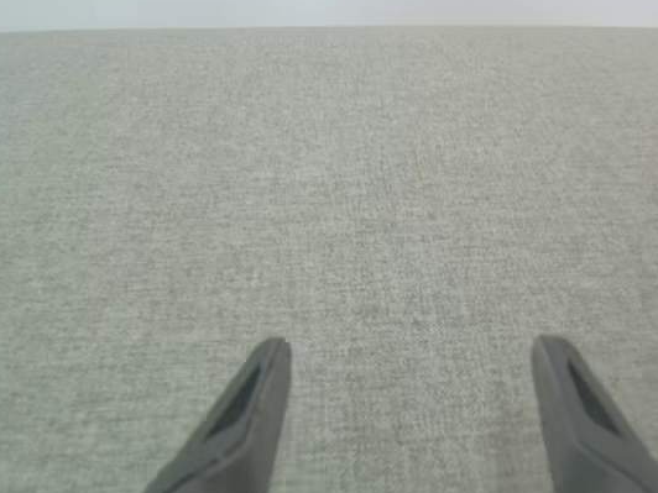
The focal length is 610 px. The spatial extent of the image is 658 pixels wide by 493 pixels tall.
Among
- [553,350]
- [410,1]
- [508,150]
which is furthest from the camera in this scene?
[410,1]

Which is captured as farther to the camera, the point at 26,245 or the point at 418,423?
the point at 26,245

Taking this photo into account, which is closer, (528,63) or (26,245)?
(26,245)

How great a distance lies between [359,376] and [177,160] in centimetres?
10.7

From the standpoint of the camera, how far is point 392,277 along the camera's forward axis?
0.154 metres

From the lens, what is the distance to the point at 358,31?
0.312 meters

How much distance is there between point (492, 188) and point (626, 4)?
406 mm

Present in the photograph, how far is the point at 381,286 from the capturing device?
0.152 metres

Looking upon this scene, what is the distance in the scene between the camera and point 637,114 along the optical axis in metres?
0.220

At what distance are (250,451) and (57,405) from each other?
0.218 feet

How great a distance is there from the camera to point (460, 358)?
132 millimetres

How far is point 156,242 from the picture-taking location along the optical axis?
17.0 centimetres

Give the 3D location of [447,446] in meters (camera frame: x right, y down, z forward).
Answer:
(0.024, 0.040, 0.115)

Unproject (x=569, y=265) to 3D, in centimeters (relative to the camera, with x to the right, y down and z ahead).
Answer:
(6.4, 0.5, 15.4)

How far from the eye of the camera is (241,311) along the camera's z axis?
0.484ft

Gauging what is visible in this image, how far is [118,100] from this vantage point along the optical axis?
0.805 ft

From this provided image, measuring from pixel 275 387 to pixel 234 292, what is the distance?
6.0cm

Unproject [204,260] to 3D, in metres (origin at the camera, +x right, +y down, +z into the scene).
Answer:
(-0.032, 0.004, 0.163)

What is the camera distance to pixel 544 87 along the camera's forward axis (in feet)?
0.801

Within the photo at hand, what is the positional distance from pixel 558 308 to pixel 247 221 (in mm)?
88

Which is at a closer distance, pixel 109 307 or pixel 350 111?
pixel 109 307

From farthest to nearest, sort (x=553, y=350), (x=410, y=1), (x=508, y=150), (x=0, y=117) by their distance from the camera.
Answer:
(x=410, y=1)
(x=0, y=117)
(x=508, y=150)
(x=553, y=350)

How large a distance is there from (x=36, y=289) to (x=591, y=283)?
0.460 ft
